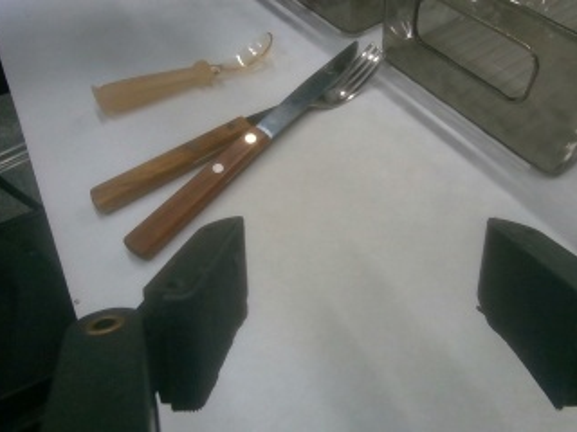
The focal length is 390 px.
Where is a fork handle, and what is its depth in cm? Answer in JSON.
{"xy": [127, 94], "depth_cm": 26.3}
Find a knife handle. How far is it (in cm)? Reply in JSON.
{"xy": [148, 238], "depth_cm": 19.6}
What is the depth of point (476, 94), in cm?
22.6
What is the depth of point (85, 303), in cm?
18.9
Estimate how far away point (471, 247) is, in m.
0.196
